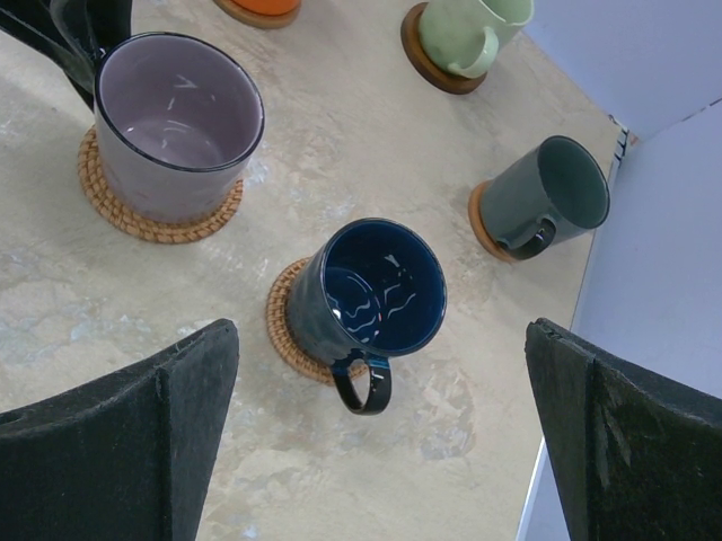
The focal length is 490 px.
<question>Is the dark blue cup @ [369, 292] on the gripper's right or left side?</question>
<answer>Left</answer>
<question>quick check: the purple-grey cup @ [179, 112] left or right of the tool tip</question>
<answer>Left</answer>
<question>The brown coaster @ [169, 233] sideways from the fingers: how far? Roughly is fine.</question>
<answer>15 centimetres left</answer>
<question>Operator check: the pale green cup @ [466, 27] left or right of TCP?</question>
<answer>Right</answer>
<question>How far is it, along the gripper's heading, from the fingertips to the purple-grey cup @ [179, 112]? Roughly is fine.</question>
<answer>Approximately 21 centimetres</answer>
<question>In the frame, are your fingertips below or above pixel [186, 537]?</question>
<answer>Above</answer>
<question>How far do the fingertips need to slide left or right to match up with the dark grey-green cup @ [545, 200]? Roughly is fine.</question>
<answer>13 centimetres right</answer>
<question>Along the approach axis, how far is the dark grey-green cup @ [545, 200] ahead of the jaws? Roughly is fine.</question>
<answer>Approximately 22 centimetres</answer>
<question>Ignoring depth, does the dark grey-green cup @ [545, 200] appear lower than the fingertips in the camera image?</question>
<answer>No</answer>
